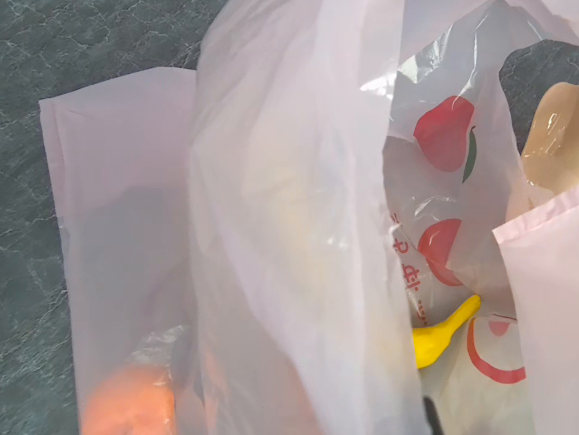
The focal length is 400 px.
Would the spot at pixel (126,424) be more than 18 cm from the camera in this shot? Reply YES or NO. YES
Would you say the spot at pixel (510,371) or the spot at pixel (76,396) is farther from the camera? spot at pixel (76,396)
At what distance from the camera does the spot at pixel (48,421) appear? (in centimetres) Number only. 31.5
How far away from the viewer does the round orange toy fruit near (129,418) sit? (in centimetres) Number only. 30.8
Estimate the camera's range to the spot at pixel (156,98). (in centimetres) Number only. 33.6
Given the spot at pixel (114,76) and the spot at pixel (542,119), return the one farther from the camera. spot at pixel (114,76)
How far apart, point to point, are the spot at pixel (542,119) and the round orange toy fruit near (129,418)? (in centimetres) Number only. 33.6
